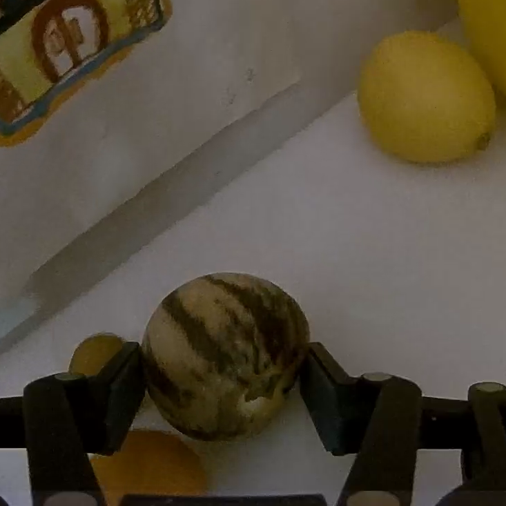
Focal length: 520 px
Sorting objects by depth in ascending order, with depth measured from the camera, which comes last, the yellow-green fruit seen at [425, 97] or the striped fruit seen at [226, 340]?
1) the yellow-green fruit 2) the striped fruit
1)
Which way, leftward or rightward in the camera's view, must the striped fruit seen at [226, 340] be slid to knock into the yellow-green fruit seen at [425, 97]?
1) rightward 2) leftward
1)
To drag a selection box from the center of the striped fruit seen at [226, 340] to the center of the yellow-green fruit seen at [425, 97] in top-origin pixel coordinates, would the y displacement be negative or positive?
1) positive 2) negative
2)
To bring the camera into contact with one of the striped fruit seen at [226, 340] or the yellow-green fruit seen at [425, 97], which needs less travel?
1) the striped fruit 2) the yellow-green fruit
1)
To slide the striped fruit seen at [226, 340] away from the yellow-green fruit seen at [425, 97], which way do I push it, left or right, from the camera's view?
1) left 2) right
1)
